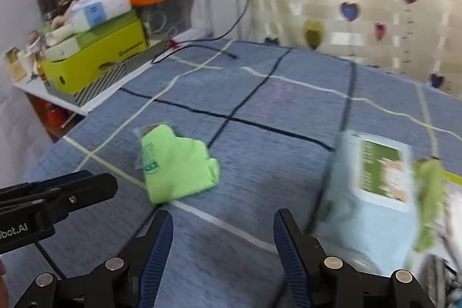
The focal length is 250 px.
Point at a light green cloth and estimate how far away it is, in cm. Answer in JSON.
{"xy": [178, 165], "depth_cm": 31.0}
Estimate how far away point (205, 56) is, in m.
0.563
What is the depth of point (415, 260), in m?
0.187
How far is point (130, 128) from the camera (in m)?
0.394
